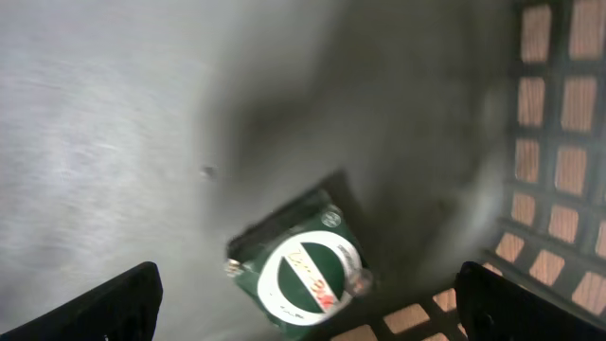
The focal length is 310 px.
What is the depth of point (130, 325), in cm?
8.5
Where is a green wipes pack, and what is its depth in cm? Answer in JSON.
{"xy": [295, 261], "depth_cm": 15.6}
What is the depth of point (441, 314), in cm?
18.7
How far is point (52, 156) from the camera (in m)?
0.13
